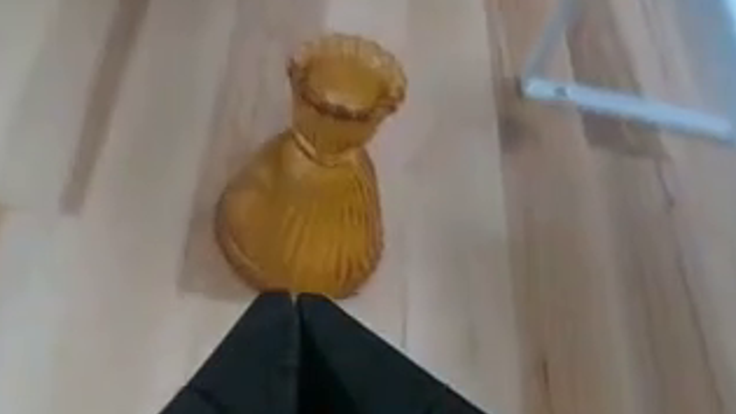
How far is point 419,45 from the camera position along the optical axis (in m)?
0.40

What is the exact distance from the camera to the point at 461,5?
0.42m

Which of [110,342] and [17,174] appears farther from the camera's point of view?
[17,174]

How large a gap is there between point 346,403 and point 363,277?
0.23m

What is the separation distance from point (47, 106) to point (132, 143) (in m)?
0.04

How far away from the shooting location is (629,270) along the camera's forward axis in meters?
0.34

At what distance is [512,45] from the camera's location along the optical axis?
1.358 ft

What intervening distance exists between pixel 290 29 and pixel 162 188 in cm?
12.2

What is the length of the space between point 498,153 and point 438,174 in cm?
3.5

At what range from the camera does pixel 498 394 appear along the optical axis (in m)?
0.29

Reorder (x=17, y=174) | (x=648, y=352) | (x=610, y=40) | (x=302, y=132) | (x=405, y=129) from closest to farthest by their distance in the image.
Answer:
(x=302, y=132)
(x=17, y=174)
(x=648, y=352)
(x=405, y=129)
(x=610, y=40)

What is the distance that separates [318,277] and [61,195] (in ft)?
0.36

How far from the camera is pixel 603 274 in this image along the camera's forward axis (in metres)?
0.34

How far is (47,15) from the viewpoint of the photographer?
34.9 centimetres

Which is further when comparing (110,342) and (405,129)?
(405,129)

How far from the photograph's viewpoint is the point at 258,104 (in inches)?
13.65

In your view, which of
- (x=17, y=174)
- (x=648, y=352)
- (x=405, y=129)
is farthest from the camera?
(x=405, y=129)

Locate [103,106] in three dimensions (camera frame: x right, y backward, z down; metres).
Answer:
(-0.119, -0.324, -0.045)

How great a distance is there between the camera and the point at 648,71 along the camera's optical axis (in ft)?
1.40

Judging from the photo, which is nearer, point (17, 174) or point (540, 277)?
point (17, 174)

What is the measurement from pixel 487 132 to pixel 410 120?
0.121ft

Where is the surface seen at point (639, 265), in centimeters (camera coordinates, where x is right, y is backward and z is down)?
(11.0, -34.4, 2.4)

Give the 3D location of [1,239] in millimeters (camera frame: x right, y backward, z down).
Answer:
(-141, -272, 13)
